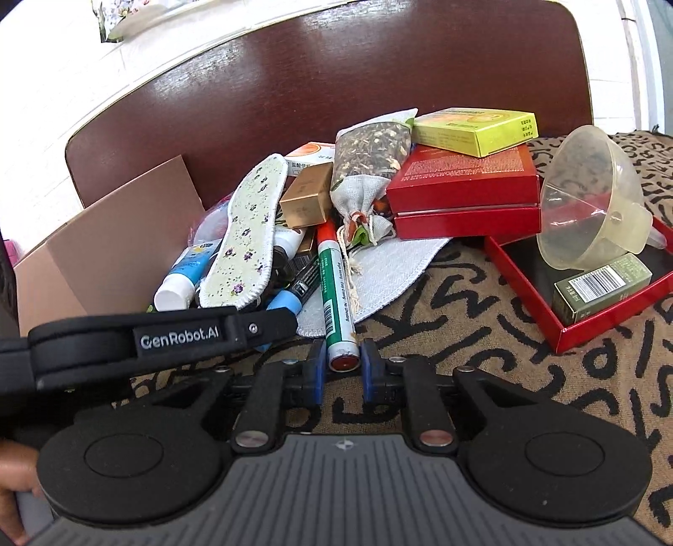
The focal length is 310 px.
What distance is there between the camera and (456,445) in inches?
2.09

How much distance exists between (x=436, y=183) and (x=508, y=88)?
0.302 meters

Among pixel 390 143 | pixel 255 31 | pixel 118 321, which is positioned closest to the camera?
pixel 118 321

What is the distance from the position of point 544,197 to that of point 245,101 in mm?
354

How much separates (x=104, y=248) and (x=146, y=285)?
6.1 centimetres

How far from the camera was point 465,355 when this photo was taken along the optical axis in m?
0.143

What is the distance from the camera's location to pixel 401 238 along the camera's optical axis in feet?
0.719

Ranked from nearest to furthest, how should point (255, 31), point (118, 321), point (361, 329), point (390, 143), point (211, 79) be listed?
point (118, 321) → point (361, 329) → point (390, 143) → point (255, 31) → point (211, 79)

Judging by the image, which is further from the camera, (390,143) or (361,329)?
(390,143)

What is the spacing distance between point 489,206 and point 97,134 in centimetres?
52.8

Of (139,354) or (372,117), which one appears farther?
(372,117)

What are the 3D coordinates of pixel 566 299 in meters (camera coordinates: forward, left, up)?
(0.123, -0.105, -0.013)

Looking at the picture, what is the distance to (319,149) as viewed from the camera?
1.078 feet

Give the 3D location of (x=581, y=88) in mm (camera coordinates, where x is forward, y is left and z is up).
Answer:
(324, -371, 289)

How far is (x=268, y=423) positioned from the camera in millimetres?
62

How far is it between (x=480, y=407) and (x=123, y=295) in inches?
11.00

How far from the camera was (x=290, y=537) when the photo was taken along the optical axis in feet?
0.108

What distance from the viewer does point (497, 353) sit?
0.454 feet

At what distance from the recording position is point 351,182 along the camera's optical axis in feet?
0.746

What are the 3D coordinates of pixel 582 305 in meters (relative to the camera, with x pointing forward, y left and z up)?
(0.116, -0.110, -0.016)

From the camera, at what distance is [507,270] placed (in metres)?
0.174

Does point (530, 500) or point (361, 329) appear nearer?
point (530, 500)

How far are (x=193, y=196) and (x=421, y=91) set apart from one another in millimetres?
332
